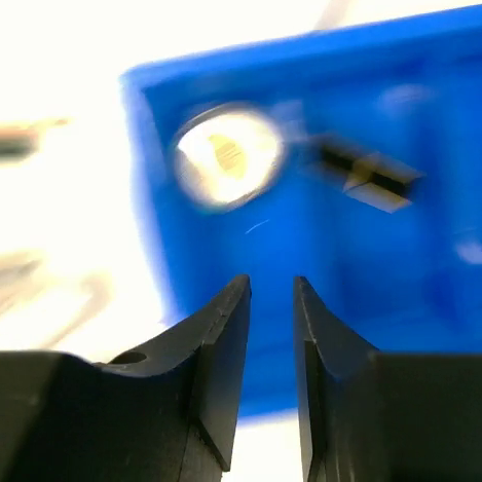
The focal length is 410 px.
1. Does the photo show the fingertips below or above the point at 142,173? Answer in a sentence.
The fingertips appear below the point at 142,173 in the photo.
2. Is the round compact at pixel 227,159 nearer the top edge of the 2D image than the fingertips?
Yes.
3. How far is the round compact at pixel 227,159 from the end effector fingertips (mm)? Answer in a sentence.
The distance separating the round compact at pixel 227,159 from the fingertips is 128 mm.
